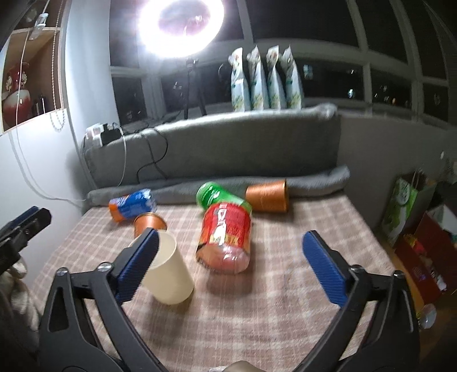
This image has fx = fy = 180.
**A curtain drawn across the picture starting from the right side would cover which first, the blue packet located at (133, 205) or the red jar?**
the red jar

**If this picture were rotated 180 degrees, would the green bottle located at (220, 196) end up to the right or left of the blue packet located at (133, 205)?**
left

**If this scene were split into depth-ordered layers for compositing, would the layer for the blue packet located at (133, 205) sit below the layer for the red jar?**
yes

